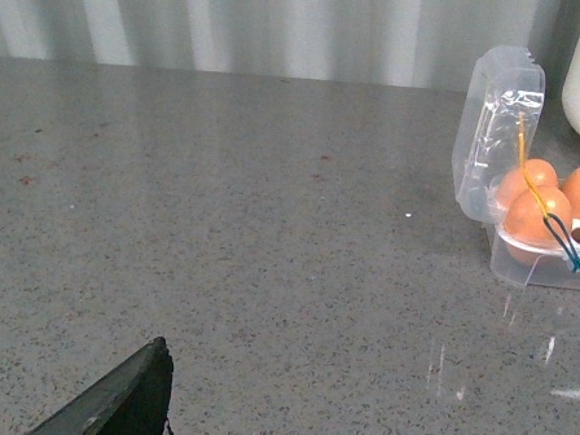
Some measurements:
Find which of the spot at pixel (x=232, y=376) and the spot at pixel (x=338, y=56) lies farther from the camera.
the spot at pixel (x=338, y=56)
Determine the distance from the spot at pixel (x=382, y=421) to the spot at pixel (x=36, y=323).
about 203mm
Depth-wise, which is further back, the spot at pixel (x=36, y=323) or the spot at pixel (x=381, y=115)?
the spot at pixel (x=381, y=115)
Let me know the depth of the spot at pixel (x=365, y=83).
about 767mm
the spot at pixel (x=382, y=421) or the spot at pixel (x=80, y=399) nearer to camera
the spot at pixel (x=80, y=399)
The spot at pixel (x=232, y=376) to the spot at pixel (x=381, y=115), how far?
about 450mm
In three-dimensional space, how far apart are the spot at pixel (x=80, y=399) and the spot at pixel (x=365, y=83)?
about 737mm
